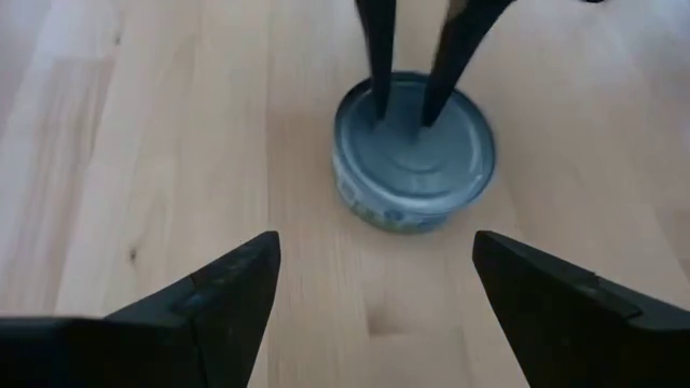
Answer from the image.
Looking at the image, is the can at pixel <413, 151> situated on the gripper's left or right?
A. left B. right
B

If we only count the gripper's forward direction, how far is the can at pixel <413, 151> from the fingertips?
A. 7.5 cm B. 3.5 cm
A

